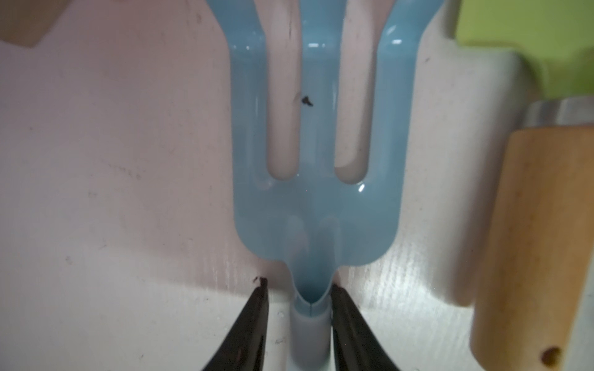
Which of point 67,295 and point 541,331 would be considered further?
point 67,295

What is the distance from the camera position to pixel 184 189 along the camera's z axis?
9.0 cm

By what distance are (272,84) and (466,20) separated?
0.211ft

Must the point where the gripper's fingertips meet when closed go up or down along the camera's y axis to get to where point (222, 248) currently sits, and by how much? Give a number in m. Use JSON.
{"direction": "up", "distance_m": 0.022}

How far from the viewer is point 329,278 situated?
0.09 meters

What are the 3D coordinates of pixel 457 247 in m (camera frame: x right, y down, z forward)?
(0.066, 0.025, 0.085)

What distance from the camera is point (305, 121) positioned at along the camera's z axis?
0.08 meters

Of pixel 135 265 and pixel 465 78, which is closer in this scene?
pixel 465 78

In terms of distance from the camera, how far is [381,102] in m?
0.07

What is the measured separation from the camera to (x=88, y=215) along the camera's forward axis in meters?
0.10

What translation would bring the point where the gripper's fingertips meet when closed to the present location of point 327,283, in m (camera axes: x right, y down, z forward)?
(0.012, -0.012, -0.010)

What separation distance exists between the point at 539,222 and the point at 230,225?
0.351 feet

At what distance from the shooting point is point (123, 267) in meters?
0.10

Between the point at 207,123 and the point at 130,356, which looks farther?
the point at 130,356

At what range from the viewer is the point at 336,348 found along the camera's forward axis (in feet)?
0.27

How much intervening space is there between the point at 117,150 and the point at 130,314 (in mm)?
81

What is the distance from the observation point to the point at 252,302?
0.268ft

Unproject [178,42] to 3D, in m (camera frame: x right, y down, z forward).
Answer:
(-0.044, -0.049, 0.077)

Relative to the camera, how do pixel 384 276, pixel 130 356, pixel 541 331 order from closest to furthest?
pixel 541 331 < pixel 384 276 < pixel 130 356

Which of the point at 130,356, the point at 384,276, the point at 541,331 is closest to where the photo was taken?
the point at 541,331

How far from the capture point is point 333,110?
0.08 m

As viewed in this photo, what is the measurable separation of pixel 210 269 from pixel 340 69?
9.8cm

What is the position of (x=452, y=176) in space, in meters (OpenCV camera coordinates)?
(0.059, -0.002, 0.078)

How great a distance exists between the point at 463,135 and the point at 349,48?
0.05 metres

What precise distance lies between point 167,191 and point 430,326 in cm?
13.2

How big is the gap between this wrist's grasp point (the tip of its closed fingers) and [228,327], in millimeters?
42

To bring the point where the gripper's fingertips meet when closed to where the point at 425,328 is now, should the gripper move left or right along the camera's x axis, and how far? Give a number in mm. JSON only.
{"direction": "right", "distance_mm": 59}
